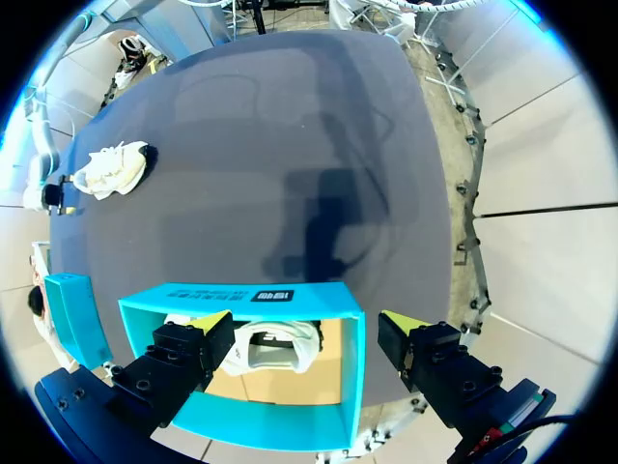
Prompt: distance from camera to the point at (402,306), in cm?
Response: About 34 cm.

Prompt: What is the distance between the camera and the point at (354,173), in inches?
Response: That's 14 in.

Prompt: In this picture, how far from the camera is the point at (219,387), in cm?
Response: About 34 cm from the camera.

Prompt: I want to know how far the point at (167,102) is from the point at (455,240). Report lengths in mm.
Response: My estimate is 1520 mm.

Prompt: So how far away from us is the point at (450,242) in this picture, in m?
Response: Close to 0.34 m.

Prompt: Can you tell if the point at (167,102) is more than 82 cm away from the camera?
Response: no

